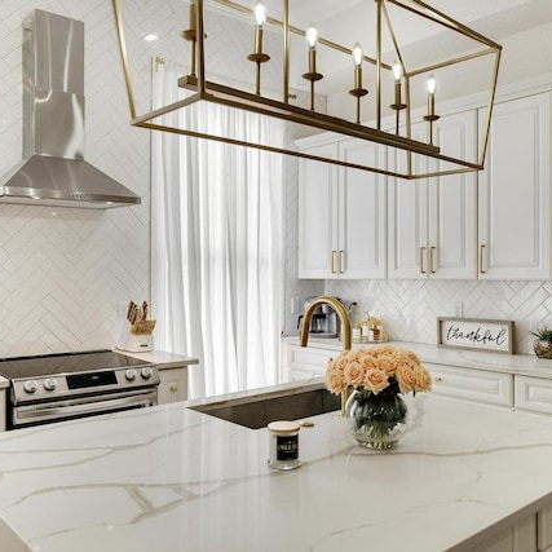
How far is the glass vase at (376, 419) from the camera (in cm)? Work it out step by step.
Edges: (345, 415), (408, 415)
Real size ≈ 17.8 cm
Size in the image = 408 − 345 = 63 px
Focal length ≈ 590 px
Distance from the camera = focal length × real size / size in the image = 590 × 17.8 / 63 = 166.7 cm
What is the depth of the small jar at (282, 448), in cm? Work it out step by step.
Edges: (284, 421), (284, 470)
Real size ≈ 12.7 cm
Size in the image = 470 − 421 = 49 px
Distance from the camera = focal length × real size / size in the image = 590 × 12.7 / 49 = 152.9 cm
